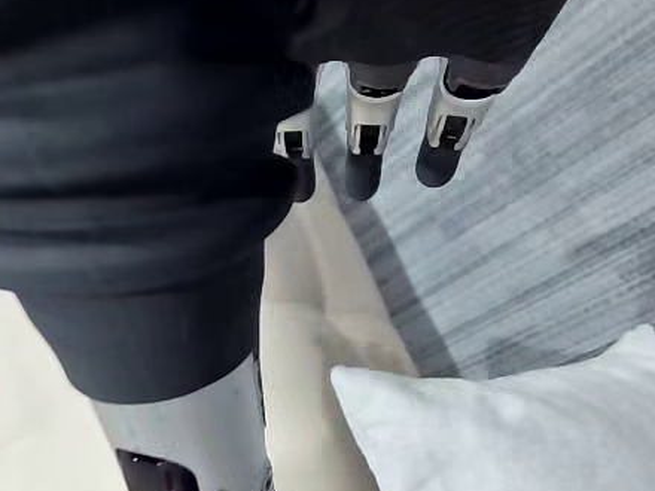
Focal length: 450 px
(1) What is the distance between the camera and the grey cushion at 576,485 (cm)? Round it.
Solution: 24 cm
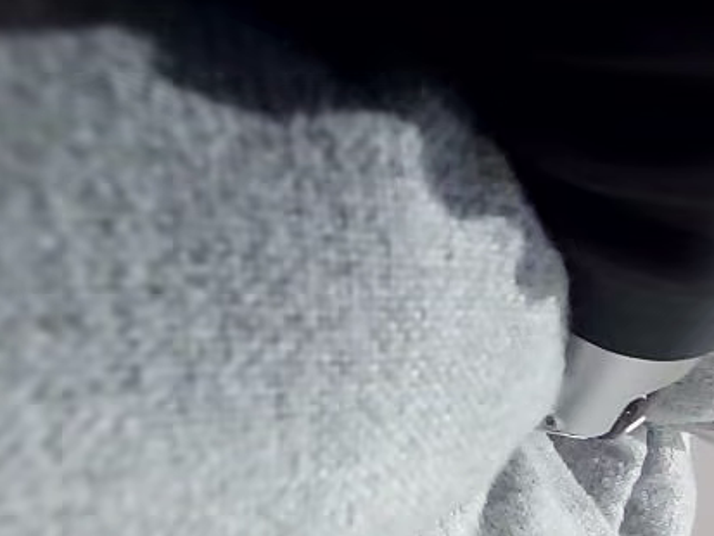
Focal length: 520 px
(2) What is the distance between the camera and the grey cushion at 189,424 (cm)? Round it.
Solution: 6 cm
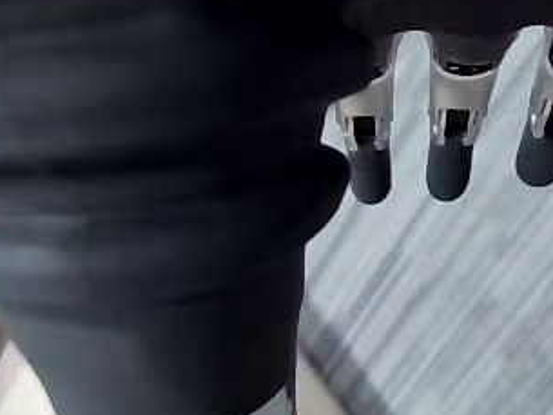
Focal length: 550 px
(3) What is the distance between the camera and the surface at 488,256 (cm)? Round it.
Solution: 68 cm
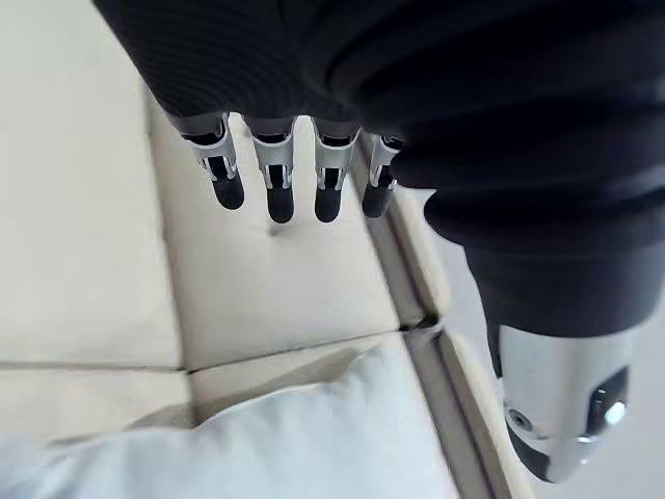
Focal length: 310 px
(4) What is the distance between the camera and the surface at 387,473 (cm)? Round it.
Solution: 31 cm
